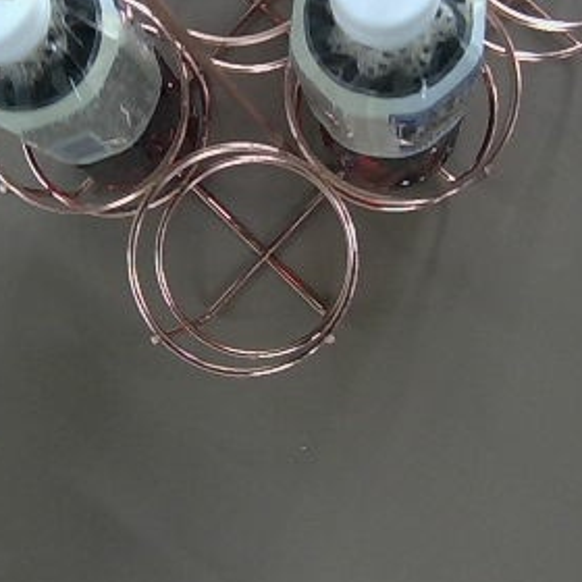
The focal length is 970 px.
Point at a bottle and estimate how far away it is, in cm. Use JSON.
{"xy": [387, 7], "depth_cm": 26.3}
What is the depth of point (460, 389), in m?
0.457
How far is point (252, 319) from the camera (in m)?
0.471
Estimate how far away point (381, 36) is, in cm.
26.8
